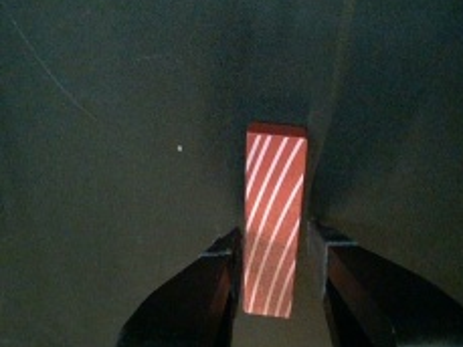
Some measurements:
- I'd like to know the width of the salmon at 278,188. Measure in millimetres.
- 22 mm
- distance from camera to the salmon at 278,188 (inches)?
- 5.0 in
